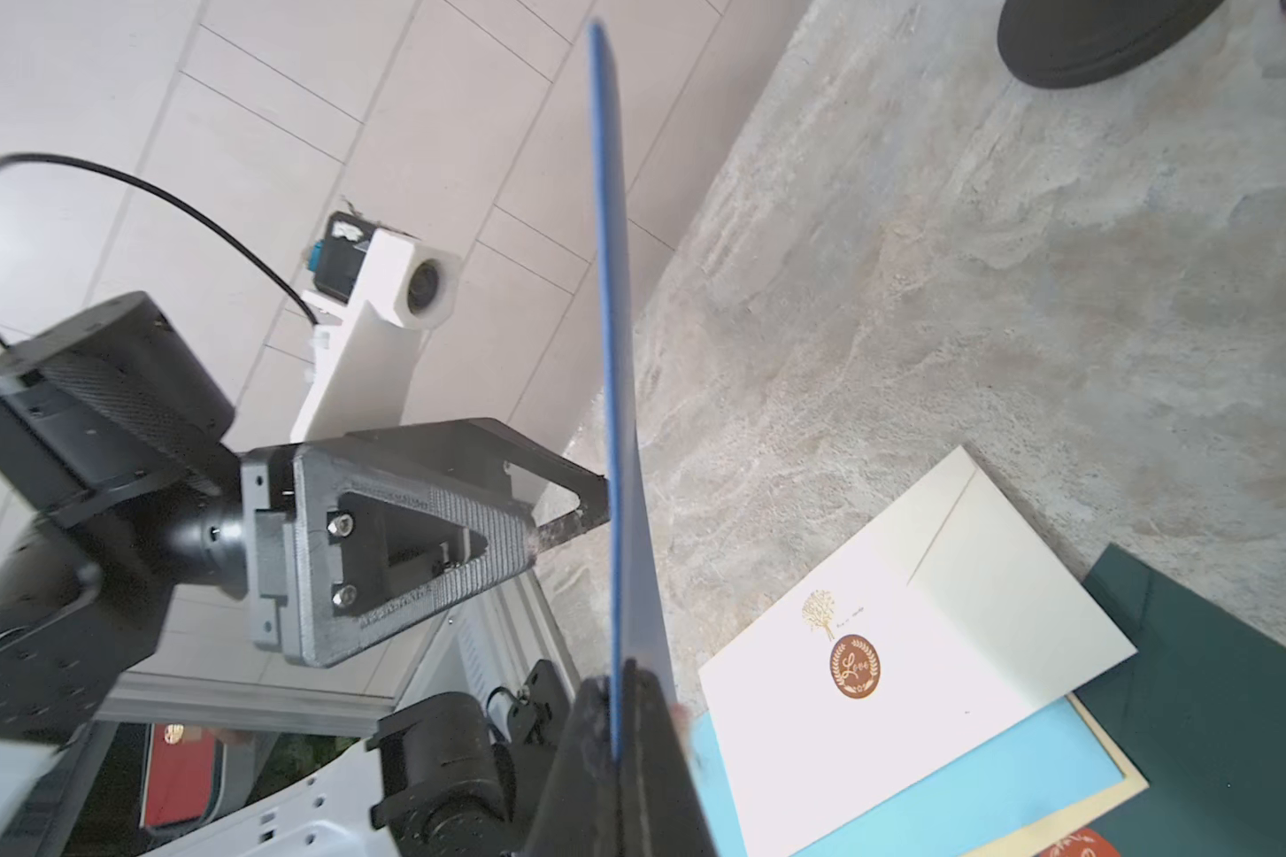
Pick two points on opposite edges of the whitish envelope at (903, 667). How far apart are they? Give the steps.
True size ≈ 22.7 cm
Opposite edges: (735, 808), (1047, 548)
Apparent size = √((1047 − 735)² + (808 − 548)²) = 406 px
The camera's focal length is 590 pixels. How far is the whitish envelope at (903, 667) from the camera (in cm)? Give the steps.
Distance from the camera = focal length × true size / apparent size = 590 × 22.7 / 406 = 33.0 cm
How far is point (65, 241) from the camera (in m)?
0.496
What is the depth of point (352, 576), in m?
0.207
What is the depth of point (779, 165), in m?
0.536
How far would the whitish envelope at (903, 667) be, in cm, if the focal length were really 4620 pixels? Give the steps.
Distance from the camera = focal length × true size / apparent size = 4620 × 22.7 / 406 = 258.3 cm
